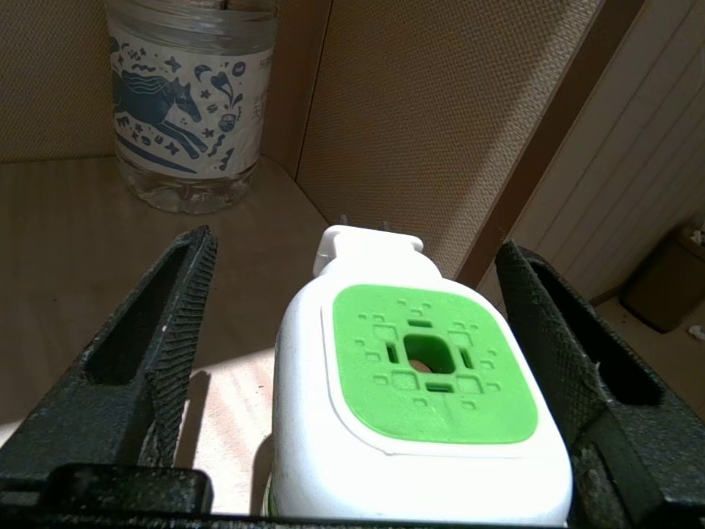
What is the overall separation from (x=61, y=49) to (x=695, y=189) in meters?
1.46

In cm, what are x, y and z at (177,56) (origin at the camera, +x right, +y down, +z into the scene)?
(-6.5, -7.7, 17.0)

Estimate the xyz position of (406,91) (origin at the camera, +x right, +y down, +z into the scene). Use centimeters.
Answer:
(2.0, -6.6, 18.1)

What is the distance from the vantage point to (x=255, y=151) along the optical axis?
22.5 centimetres

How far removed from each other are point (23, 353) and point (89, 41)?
0.14m

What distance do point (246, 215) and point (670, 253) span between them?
1.49 meters

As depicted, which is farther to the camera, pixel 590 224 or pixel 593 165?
pixel 590 224

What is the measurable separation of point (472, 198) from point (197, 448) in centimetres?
12.1

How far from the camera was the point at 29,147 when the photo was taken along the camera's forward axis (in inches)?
8.56

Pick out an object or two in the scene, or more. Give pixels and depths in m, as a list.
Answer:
- small waste bin [683,275]: 1.387 m

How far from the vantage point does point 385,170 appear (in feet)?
0.66

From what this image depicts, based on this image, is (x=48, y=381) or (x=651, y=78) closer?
(x=48, y=381)

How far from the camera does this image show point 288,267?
0.693ft

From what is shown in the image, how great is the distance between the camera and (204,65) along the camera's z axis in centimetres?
17.4

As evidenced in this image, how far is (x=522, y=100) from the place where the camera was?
5.61 inches

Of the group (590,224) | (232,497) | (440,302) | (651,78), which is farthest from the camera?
(590,224)

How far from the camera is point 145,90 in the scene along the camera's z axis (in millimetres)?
178

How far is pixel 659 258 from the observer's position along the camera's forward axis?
1.42m
